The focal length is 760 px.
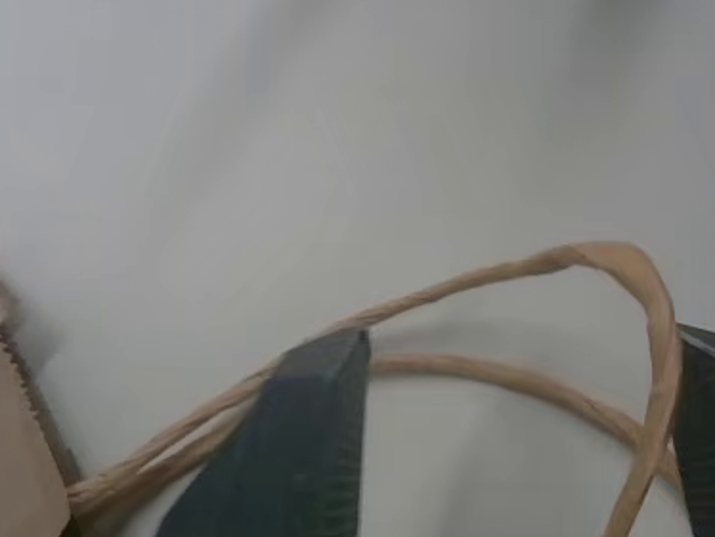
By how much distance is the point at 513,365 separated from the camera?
0.453 feet

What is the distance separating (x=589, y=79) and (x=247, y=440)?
140 millimetres

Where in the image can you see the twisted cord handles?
[662, 348]

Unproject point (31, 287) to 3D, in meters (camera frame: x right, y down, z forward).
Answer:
(-0.069, 0.004, 0.166)

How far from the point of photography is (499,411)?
0.443ft

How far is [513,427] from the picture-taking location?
5.23 inches

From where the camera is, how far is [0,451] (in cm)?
13.4

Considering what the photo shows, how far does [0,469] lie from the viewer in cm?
13.2

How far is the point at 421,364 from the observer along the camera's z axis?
142 millimetres

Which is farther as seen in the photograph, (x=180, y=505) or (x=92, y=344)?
(x=92, y=344)

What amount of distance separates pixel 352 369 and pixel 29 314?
10.3 centimetres

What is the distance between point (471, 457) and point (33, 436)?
0.077m

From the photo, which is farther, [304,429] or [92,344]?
[92,344]

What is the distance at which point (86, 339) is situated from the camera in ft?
0.509

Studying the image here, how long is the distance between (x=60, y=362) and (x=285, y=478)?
4.05 inches

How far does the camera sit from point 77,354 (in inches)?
6.04

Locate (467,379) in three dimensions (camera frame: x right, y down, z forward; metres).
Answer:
(0.021, 0.021, 0.140)
